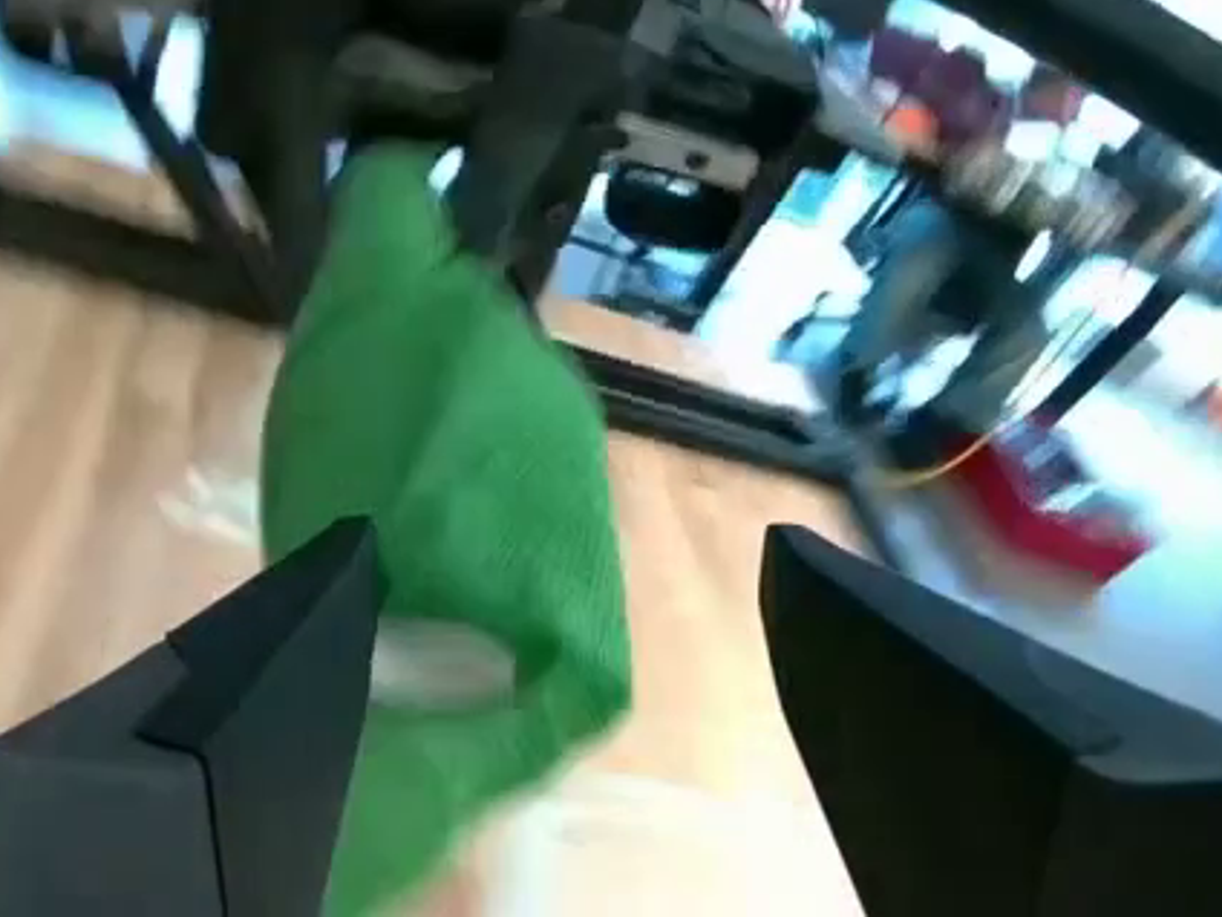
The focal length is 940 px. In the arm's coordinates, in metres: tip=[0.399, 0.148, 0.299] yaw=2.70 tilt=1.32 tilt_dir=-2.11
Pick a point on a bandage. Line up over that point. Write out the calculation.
Bandage: at (445, 529)
Going straight down, the gripper lands at: (550, 604)
Gap right in the picture ≈ -0.014 m
Gap up in the picture ≈ 0.006 m
Picture right, in the arm's axes = (cos(yaw), sin(yaw)) = (cos(2.70), sin(2.70)) = (-0.904, 0.427)
Picture up, in the arm's axes = (-sin(yaw), cos(yaw)) = (-0.427, -0.904)
Move = gap right × picture right + gap up × picture up = -0.014 × (-0.904, 0.427) + 0.006 × (-0.427, -0.904) = (0.010, -0.011) m
New position = tip + move = (0.399, 0.148) + (0.010, -0.011) = (0.409, 0.137) m
Length of the move = √(0.010² + (-0.011)²) = 0.015 m
Lined up before moving (within 0.02 m)? 0.015 < 0.02, so yes
